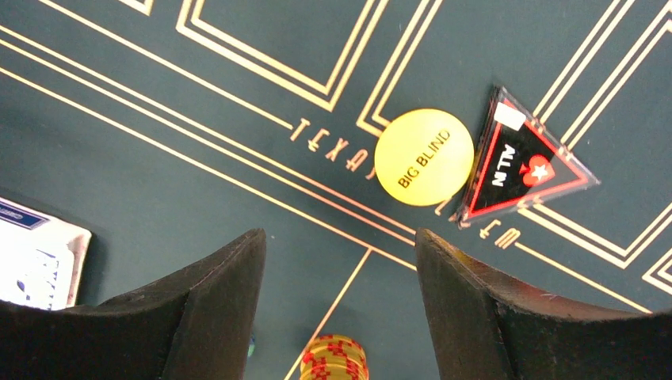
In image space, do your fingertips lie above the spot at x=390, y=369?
Yes.

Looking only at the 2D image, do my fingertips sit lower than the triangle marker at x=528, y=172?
Yes.

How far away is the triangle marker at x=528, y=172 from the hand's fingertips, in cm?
10cm.

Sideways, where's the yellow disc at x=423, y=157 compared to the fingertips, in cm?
4cm right.

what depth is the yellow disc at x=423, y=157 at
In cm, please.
17cm.

